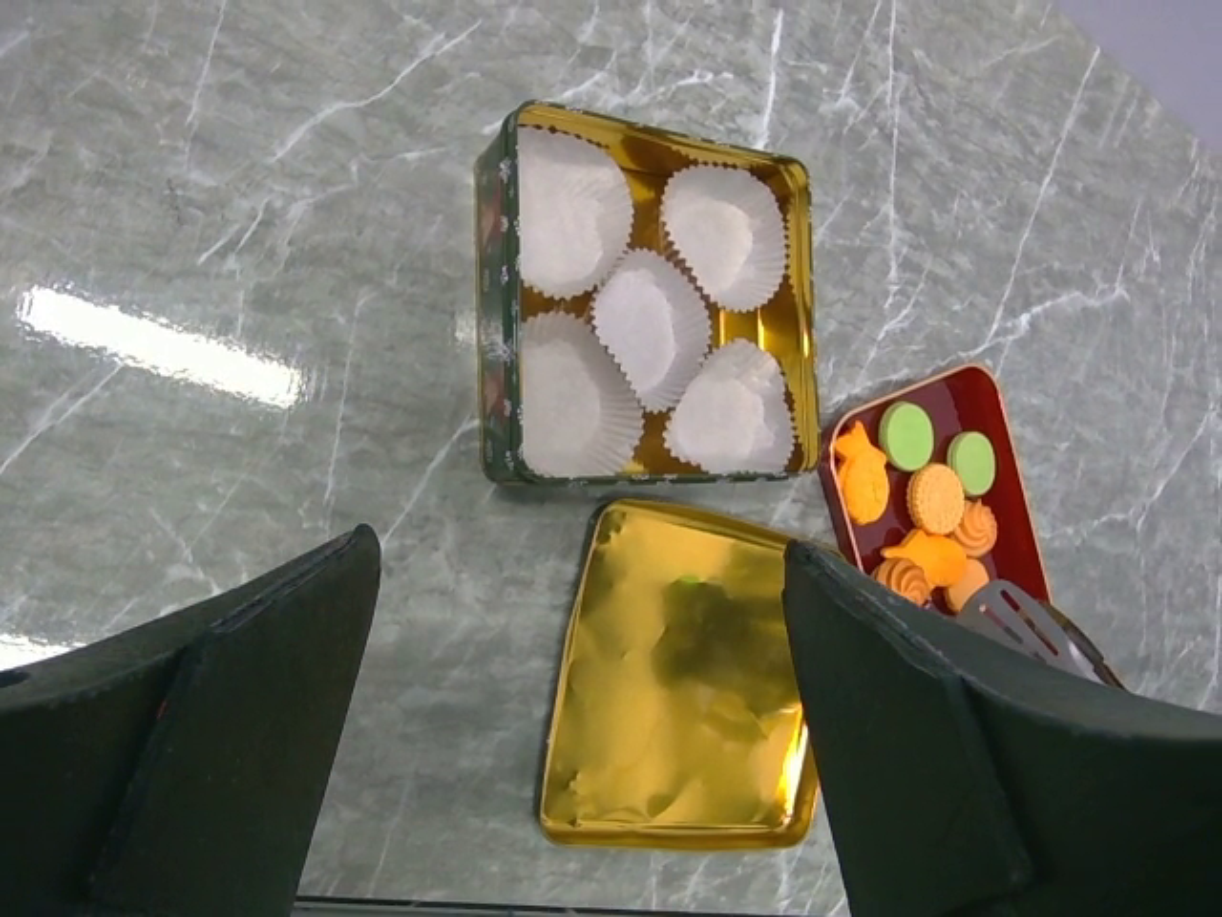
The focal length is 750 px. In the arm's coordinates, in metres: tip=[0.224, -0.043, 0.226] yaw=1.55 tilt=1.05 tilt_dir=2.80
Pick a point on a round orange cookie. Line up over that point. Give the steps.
Round orange cookie: pixel (936, 491)
Going straight down, the gripper lands at: (370, 534)
Error right in the picture ≈ 0.356 m
Error up in the picture ≈ 0.030 m
Picture right, in the arm's axes = (cos(yaw), sin(yaw)) = (cos(1.55), sin(1.55)) = (0.021, 1.000)
Picture up, in the arm's axes = (-sin(yaw), cos(yaw)) = (-1.000, 0.021)
Move = error right * picture right + error up * picture up = 0.356 * (0.021, 1.000) + 0.030 * (-1.000, 0.021) = (-0.023, 0.357) m
Target = tip + move = (0.224, -0.043) + (-0.023, 0.357) = (0.201, 0.314) m
Distance to move = sqrt((-0.023)^2 + 0.357^2) = 0.358 m
Already lined up (within 0.02 m)? 0.358 >= 0.02, so no
